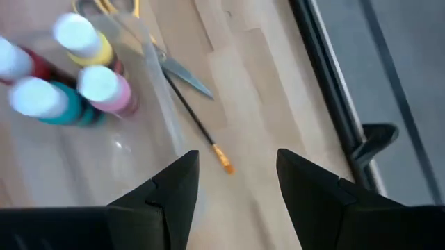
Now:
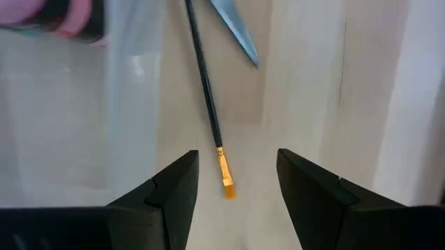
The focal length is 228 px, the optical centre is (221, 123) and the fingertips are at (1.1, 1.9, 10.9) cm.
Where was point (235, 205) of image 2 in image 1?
[236, 176]
